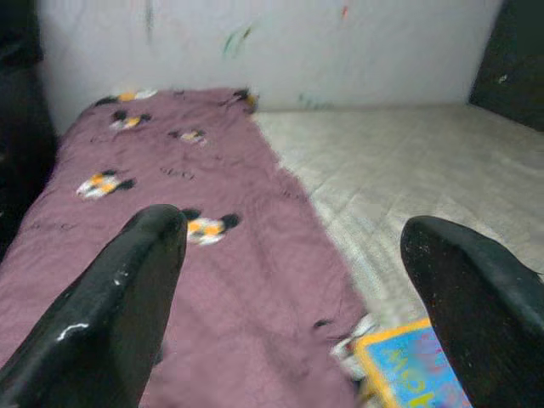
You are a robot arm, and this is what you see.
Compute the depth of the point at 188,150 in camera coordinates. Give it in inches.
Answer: 40.0
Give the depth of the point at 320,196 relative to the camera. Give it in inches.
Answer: 34.6
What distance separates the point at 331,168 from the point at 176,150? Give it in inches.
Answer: 17.9
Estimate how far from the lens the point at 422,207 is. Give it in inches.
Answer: 33.4
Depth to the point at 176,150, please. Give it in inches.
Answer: 39.8
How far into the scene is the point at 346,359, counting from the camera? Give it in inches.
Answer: 18.5
